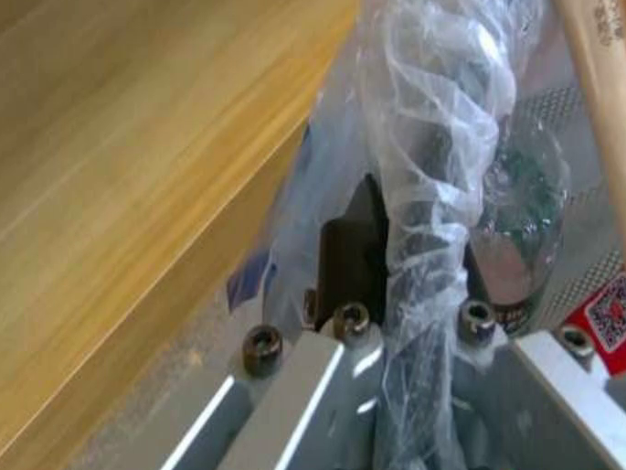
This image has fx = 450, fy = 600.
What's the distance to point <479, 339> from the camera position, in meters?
0.097 meters
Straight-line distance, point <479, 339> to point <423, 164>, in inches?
1.4 inches
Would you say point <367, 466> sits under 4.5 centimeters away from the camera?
no
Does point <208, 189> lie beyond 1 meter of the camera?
no
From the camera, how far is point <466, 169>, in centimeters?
10.8 centimeters
